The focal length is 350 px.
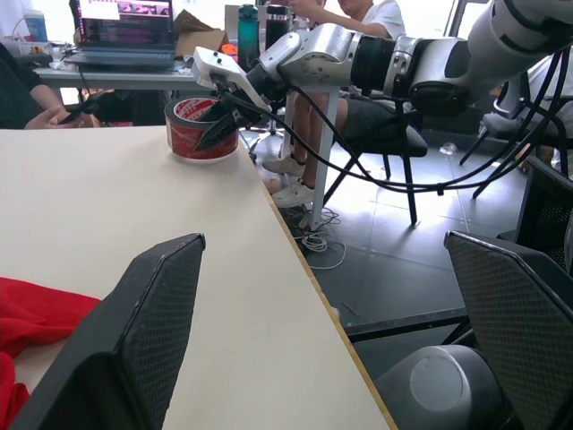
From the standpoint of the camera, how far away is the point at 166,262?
0.075 metres

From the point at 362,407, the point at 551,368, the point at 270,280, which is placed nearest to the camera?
the point at 551,368

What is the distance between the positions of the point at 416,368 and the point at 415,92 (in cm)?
29.9

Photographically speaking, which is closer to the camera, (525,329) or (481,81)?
(525,329)

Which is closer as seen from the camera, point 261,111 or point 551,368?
point 551,368

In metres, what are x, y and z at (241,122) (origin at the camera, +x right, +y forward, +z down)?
(-0.061, 0.475, -0.124)

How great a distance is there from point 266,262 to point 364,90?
0.773 ft

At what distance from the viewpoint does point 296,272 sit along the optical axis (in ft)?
1.086

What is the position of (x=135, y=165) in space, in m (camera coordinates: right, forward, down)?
(-0.209, 0.485, -0.068)

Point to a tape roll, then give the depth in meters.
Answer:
(199, 128), 0.475 meters

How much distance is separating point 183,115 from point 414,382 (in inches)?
18.51

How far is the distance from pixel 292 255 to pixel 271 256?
0.068 feet

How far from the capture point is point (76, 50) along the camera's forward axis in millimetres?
1072

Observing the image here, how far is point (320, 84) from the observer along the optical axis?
1.446ft

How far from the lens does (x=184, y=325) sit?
83mm

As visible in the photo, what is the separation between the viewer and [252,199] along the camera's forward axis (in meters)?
0.431

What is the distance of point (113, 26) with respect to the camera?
1.057 metres

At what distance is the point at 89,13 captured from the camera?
1029 millimetres
